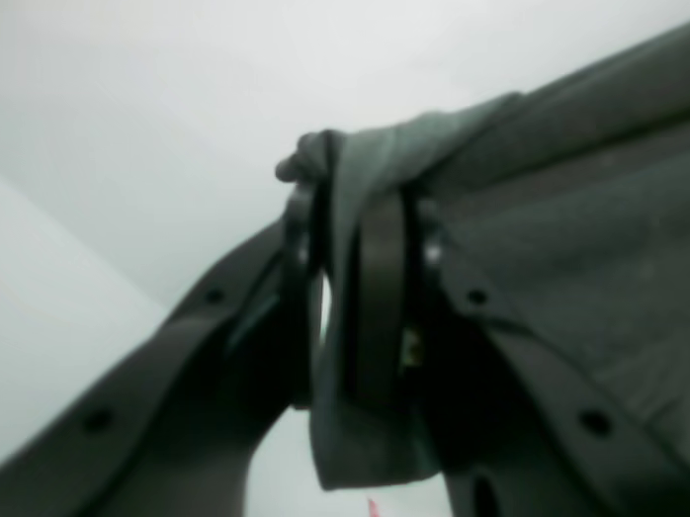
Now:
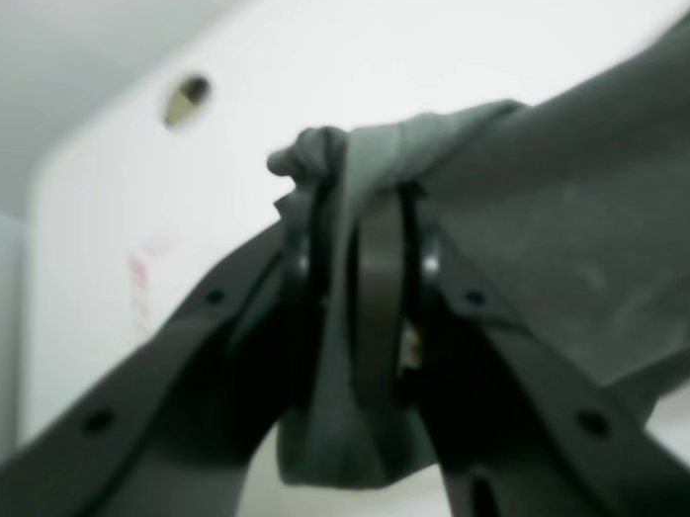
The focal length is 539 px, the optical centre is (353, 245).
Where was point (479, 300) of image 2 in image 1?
on the gripper
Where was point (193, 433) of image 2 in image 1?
on the gripper
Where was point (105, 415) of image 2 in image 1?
on the gripper
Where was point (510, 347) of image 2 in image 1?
on the gripper
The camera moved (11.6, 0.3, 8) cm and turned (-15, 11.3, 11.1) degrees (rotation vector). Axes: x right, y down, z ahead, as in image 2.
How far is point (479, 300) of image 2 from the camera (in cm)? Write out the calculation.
Match in image 1: it moves with the camera, so can't triangulate
Estimated depth ≈ 9.0 cm
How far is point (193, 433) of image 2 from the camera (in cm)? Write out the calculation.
Match in image 1: it moves with the camera, so can't triangulate
Estimated depth ≈ 7.2 cm
